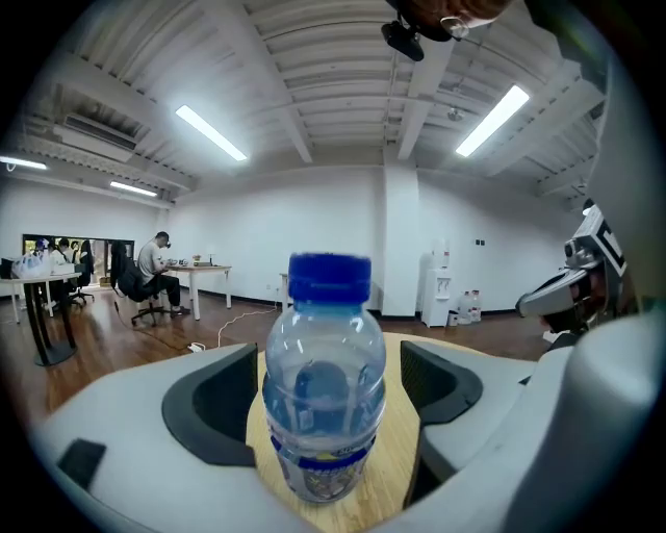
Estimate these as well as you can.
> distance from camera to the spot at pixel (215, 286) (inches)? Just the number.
115.3
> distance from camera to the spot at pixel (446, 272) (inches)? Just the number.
75.0
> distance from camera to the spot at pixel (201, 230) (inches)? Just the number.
113.5
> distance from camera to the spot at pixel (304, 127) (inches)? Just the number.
71.2
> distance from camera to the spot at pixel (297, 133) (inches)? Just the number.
65.9
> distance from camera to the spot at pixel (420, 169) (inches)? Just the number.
84.5
